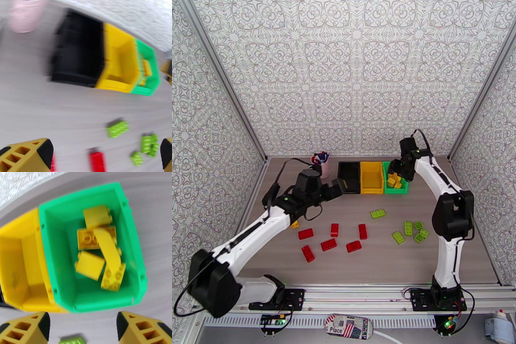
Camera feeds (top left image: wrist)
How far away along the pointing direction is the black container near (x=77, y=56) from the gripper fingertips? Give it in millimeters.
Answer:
287 mm
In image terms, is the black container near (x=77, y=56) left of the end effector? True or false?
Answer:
True
